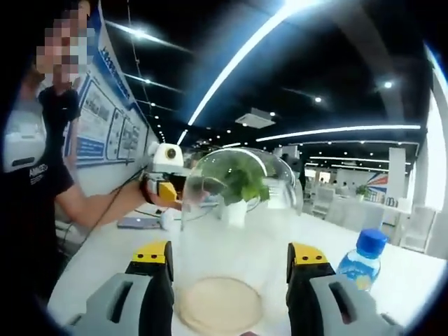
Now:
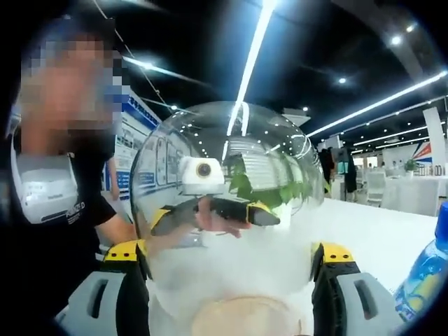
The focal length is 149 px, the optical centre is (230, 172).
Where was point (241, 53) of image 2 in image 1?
[232, 47]
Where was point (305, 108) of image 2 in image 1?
[272, 113]
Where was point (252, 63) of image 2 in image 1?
[238, 59]
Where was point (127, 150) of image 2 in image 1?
[91, 116]
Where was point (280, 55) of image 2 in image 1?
[267, 60]
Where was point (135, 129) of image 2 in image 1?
[105, 96]
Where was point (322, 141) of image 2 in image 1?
[279, 146]
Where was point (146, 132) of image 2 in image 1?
[115, 102]
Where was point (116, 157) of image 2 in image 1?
[80, 122]
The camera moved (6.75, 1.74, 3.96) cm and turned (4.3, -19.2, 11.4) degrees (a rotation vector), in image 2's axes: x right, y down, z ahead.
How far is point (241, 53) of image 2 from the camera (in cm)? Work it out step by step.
In image 1: (232, 47)
Lens distortion: too large to triangulate
Depth by eye ≈ 180.3 cm
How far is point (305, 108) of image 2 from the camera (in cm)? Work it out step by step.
In image 1: (272, 113)
Lens distortion: too large to triangulate
Depth by eye ≈ 327.7 cm
